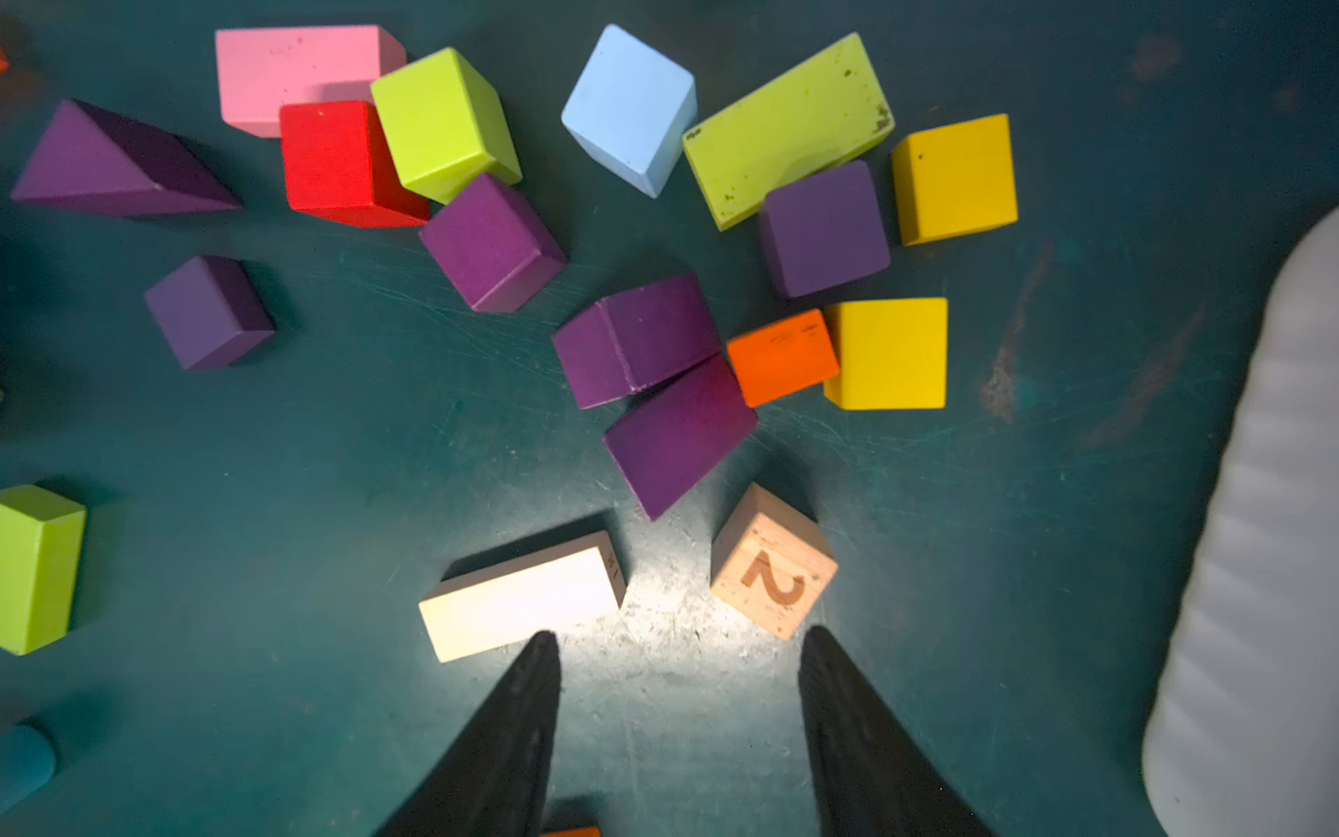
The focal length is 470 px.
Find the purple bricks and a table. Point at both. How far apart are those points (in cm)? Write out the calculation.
Purple bricks: at (676, 434), depth: about 15.1 cm
Table: at (289, 580), depth: about 19.9 cm
Offset in the image plane: about 17.5 cm
Depth offset = 19.9 - 15.1 = 4.8 cm
Distance = sqrt(offset in the image plane^2 + depth offset^2) = sqrt(17.5^2 + 4.8^2) = 18.1 cm
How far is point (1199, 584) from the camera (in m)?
0.153
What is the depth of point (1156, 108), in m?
0.150
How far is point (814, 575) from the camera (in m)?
0.147
